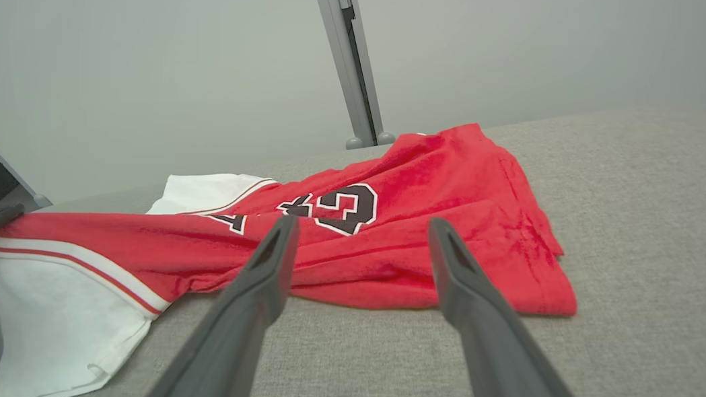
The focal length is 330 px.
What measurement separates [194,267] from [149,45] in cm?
61.2

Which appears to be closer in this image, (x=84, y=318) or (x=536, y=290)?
(x=536, y=290)

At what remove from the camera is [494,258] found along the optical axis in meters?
0.208

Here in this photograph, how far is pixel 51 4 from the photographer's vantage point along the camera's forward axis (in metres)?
0.637

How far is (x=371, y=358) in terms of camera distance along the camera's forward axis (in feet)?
0.614

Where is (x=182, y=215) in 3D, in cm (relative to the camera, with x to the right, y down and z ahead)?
(-13.4, 1.4, 26.4)

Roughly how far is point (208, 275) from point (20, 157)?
3.383 feet

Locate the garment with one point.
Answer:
[422,239]

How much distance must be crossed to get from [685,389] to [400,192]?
0.217 m

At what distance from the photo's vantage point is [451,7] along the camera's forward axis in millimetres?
546

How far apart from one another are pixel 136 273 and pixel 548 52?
2.191ft

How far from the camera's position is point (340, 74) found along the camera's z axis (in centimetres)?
64.3

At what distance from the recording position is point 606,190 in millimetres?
249

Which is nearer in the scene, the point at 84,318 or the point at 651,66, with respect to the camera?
the point at 84,318

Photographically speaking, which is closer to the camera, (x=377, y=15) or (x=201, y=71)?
(x=377, y=15)

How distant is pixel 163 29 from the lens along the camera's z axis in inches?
25.18

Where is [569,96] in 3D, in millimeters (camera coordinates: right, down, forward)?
(403, -191, 593)

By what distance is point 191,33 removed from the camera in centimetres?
63.6
